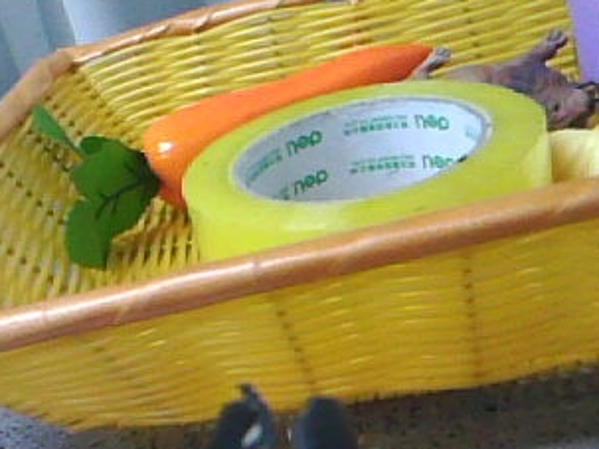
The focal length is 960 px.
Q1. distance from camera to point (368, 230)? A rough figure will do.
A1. 0.21 m

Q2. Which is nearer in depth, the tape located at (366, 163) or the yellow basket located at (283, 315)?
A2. the yellow basket

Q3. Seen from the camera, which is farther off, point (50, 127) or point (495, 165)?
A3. point (50, 127)

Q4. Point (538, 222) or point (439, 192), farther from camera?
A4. point (439, 192)

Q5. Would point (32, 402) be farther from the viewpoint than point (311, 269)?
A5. yes

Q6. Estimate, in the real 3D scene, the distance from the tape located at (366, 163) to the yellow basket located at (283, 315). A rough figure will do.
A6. 0.12 m

